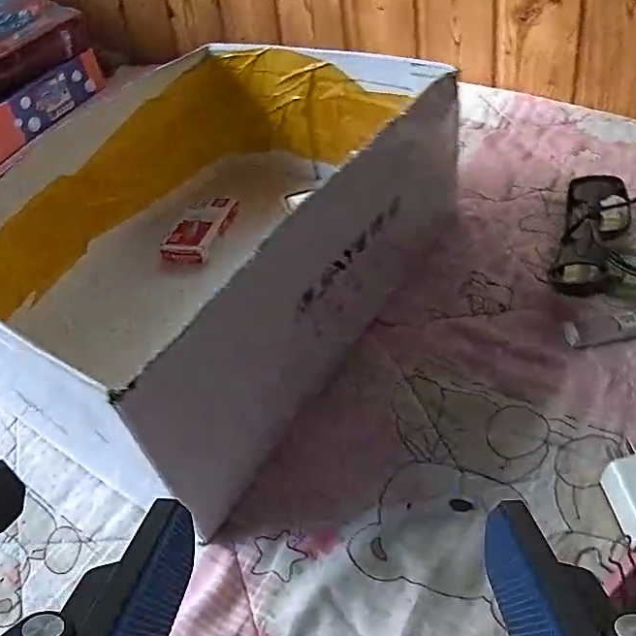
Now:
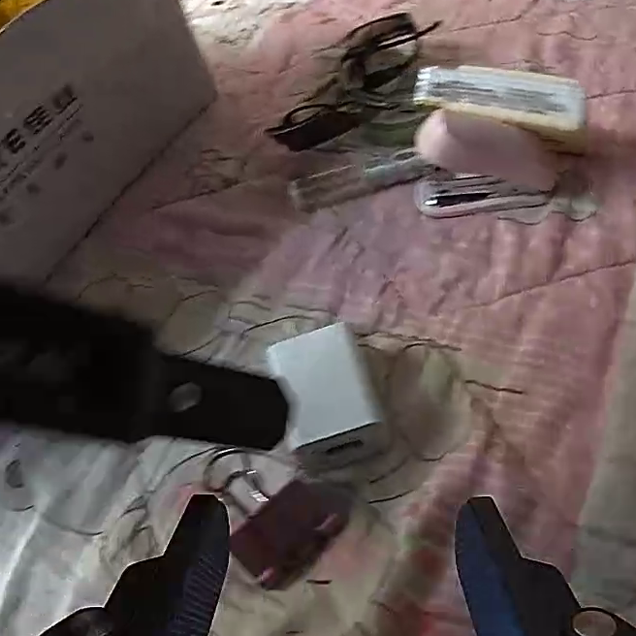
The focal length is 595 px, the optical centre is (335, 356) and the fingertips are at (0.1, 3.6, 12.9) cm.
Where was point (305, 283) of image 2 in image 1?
[600, 411]
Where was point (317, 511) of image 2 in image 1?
out of view
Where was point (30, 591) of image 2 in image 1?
out of view
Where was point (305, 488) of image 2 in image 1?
out of view
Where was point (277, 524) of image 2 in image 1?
[632, 581]
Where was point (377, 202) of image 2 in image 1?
[629, 349]
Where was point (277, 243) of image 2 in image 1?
[565, 373]
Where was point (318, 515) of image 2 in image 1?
out of view
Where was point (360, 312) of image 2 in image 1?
out of view
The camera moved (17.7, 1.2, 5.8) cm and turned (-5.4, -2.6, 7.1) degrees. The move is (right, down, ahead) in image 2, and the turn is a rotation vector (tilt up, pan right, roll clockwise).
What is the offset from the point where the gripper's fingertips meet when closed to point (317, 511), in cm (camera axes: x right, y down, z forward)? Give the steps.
Match in image 1: out of view, so can't triangulate
Estimated depth ≈ 18.7 cm
Right of the camera = (x - centre x) × depth / focal length = (317 - 335) × 18.7 / 595 = -0.6 cm
Down from the camera = (y - centre y) × depth / focal length = (511 - 356) × 18.7 / 595 = 4.9 cm
From the fingertips = (right, down, depth) - fingertips = (-0.6, 4.9, 18.7) - (0.1, 3.6, 12.9) = (-0.7, 1.3, 5.8) cm
Between the fingers? no
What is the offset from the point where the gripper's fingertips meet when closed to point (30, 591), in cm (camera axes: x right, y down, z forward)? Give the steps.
Match in image 1: out of view, so can't triangulate
Estimated depth ≈ 17.9 cm
Right of the camera ≈ -10.8 cm
Down from the camera ≈ 8.3 cm
From the fingertips = (right, down, depth) - fingertips = (-10.8, 8.3, 17.9) - (0.1, 3.6, 12.9) = (-10.9, 4.7, 5.0) cm
Between the fingers? no
